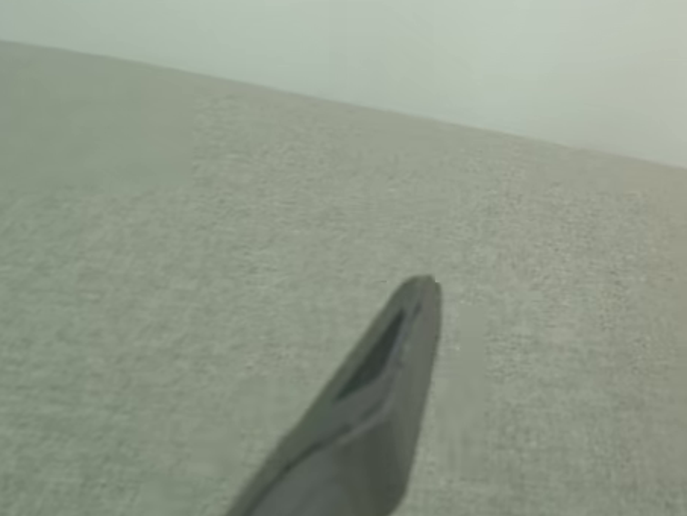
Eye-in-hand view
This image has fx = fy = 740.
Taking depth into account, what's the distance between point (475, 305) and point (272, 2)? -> about 36.9 cm
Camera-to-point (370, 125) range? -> about 37.7 cm
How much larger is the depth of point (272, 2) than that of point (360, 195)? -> about 24.0 cm
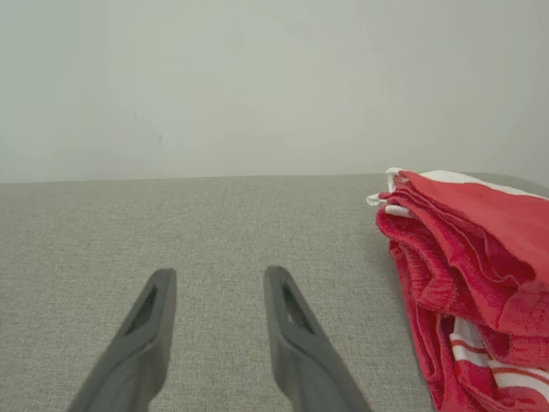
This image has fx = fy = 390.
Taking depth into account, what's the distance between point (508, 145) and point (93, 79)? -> about 62.8 cm
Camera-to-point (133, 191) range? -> about 44.3 cm
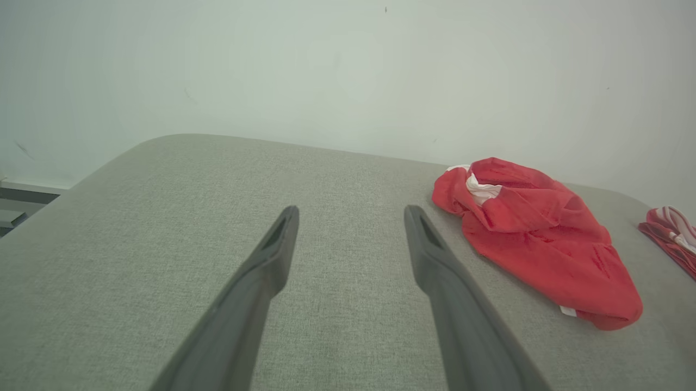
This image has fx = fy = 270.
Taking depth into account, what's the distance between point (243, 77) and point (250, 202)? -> about 39.2 cm
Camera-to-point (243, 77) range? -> about 57.0 cm
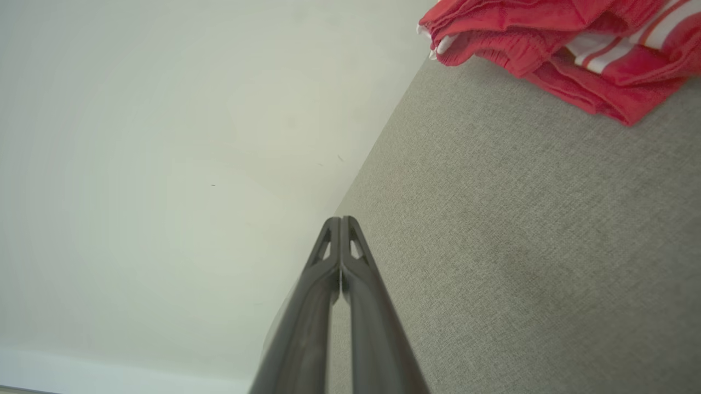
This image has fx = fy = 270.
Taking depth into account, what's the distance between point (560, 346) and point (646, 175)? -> about 9.5 cm
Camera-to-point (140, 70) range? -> about 36.6 cm
